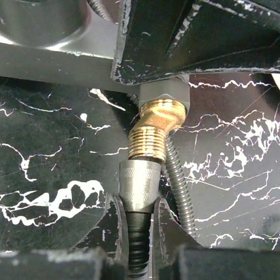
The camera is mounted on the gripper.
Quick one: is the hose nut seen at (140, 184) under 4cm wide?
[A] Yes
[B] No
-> [A] Yes
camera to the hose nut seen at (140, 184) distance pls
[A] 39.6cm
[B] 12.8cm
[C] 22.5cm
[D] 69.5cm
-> [B] 12.8cm
